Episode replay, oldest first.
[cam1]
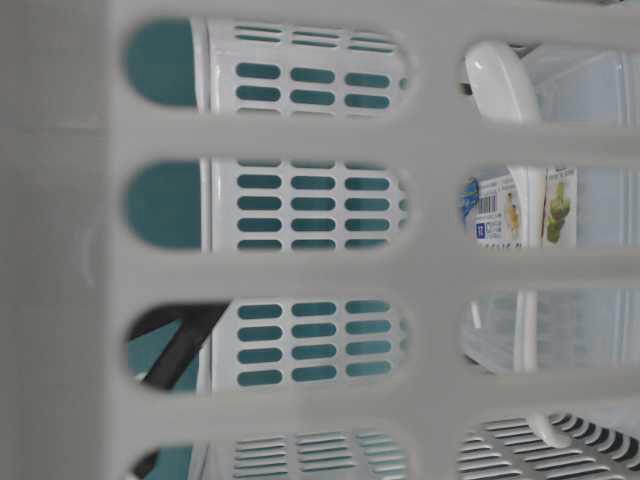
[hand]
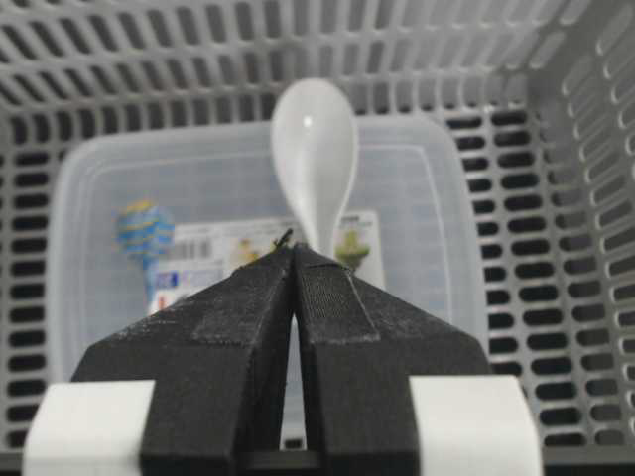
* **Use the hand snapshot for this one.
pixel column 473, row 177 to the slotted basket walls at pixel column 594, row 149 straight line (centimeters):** 7.4
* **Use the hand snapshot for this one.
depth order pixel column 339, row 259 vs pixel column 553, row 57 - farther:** pixel column 553, row 57
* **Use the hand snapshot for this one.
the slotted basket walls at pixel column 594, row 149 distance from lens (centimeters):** 38.2
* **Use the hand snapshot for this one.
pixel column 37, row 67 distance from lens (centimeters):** 36.4
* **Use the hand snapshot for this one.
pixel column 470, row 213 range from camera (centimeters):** 31.9
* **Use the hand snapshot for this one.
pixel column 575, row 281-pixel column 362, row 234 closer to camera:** pixel column 362, row 234
